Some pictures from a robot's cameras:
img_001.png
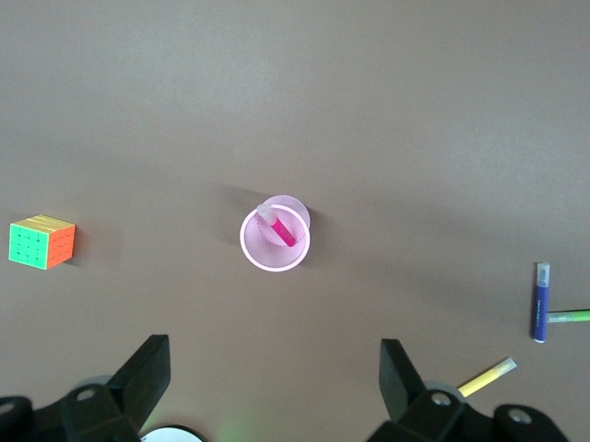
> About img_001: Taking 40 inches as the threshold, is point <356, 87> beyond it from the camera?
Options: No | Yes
No
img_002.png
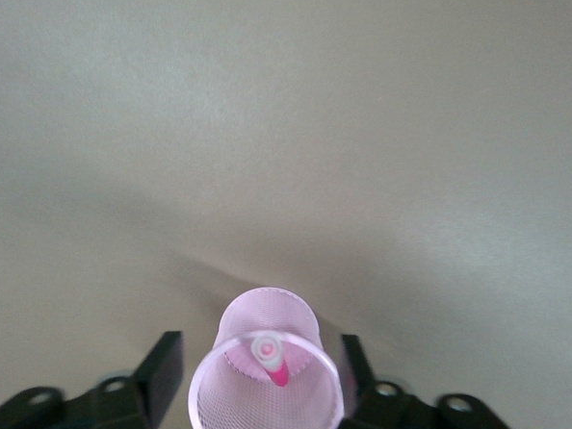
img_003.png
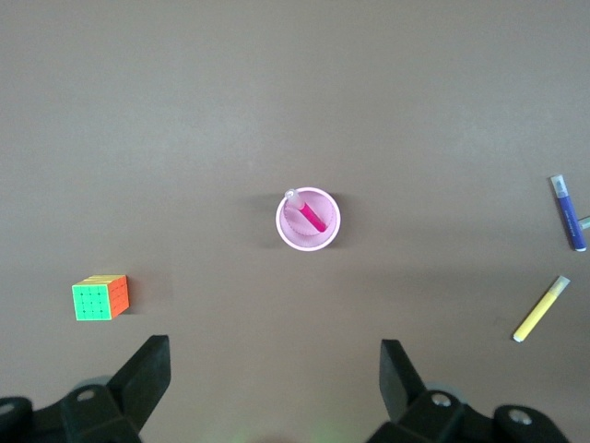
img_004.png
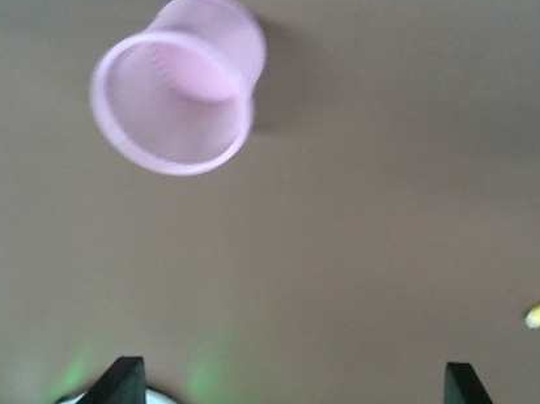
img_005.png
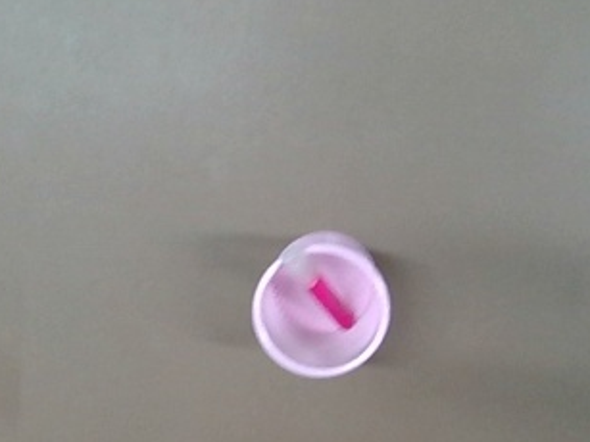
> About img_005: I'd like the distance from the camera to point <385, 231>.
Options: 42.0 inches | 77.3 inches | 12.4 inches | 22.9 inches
22.9 inches
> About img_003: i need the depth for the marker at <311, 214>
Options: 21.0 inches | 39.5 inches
21.0 inches
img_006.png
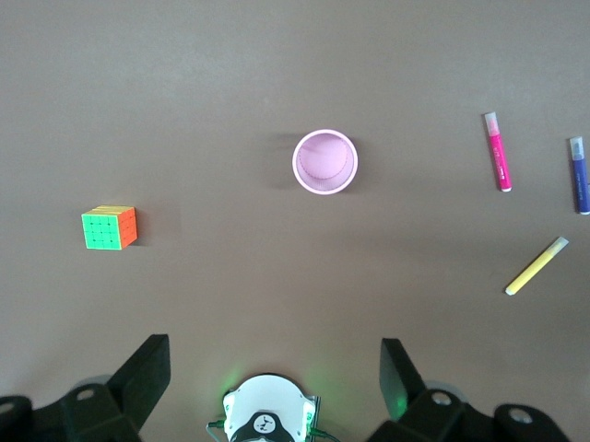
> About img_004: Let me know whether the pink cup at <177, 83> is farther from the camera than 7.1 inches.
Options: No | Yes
Yes
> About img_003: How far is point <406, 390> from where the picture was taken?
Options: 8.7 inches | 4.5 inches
4.5 inches
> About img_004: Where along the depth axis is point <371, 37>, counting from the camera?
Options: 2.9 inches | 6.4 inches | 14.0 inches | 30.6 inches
14.0 inches
